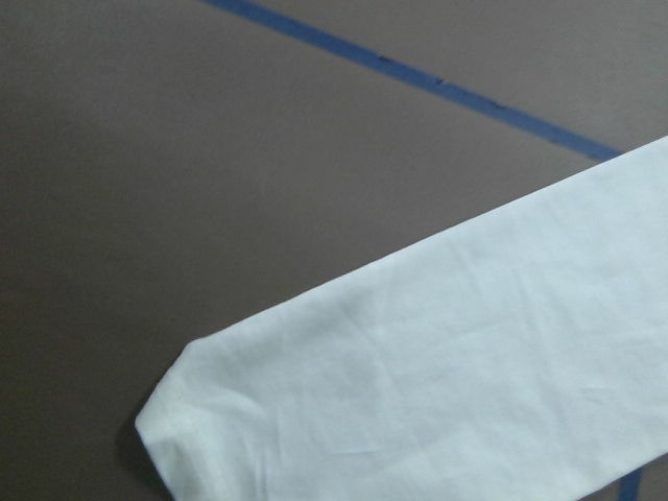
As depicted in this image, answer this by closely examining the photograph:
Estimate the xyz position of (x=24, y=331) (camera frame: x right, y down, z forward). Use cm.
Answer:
(-12.7, 3.2, 19.8)

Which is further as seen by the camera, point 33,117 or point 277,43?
point 277,43

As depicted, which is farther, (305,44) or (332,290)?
(305,44)

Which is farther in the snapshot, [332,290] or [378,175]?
[378,175]

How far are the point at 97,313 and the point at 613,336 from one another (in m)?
0.237

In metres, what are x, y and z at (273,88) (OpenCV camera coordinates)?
(-0.030, -0.081, 0.239)

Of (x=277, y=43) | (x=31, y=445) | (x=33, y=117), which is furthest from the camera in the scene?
(x=277, y=43)

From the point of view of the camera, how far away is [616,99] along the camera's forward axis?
27.1 cm

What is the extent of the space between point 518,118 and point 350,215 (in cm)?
10.8

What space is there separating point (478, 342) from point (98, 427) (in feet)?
0.543

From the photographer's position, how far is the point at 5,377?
19.3 centimetres

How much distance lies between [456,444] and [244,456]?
9.1 cm

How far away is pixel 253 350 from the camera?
0.205 metres

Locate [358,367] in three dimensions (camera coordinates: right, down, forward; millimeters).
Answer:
(10, 50, 210)

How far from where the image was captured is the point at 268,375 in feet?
0.671

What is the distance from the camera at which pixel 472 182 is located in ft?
0.805

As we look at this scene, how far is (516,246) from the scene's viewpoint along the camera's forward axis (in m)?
0.236

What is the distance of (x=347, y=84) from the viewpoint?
0.806 feet

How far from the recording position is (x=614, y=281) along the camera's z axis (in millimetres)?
241

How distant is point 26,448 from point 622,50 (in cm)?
35.9

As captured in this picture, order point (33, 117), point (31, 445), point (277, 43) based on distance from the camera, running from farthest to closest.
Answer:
point (277, 43) → point (33, 117) → point (31, 445)

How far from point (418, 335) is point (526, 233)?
0.250 ft

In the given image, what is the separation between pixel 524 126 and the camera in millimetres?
256
